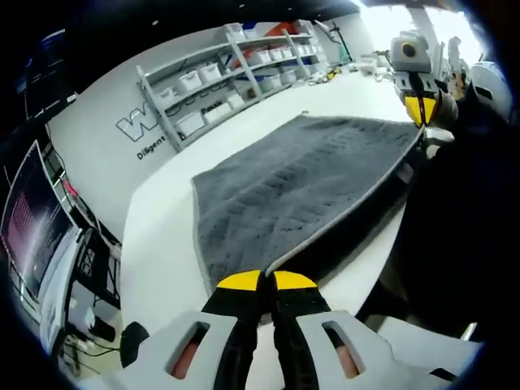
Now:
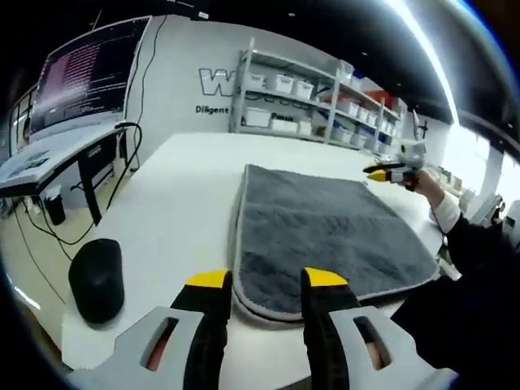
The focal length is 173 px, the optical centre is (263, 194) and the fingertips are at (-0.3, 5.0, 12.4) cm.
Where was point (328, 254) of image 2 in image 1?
[284, 216]
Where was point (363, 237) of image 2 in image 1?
[317, 173]
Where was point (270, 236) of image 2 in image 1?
[225, 235]
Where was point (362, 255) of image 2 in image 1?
[320, 192]
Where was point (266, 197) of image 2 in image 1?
[213, 200]
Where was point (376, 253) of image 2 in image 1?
[335, 179]
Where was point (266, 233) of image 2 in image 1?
[221, 236]
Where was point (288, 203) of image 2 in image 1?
[232, 192]
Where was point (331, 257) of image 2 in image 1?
[287, 220]
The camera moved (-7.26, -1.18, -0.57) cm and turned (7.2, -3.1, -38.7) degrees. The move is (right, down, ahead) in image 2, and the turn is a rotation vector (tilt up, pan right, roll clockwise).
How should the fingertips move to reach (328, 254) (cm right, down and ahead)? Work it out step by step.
In image 1: (284, 216)
Lens distortion: too large to triangulate
Depth by eye ≈ 18.1 cm
Right of the camera ≈ 7.6 cm
Down from the camera ≈ 6.9 cm
From the fingertips = (right, down, depth) - fingertips = (7.6, 6.9, 18.1) - (-0.3, 5.0, 12.4) = (7.9, 1.9, 5.7) cm
Would closing now pinch that exact spot? no
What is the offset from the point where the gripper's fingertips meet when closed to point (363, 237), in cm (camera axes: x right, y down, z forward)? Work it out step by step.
In image 1: (317, 173)
Lens distortion: too large to triangulate
Depth by eye ≈ 21.5 cm
Right of the camera ≈ 14.6 cm
Down from the camera ≈ 6.3 cm
From the fingertips = (right, down, depth) - fingertips = (14.6, 6.3, 21.5) - (-0.3, 5.0, 12.4) = (14.9, 1.3, 9.1) cm
Would closing now pinch that exact spot? no
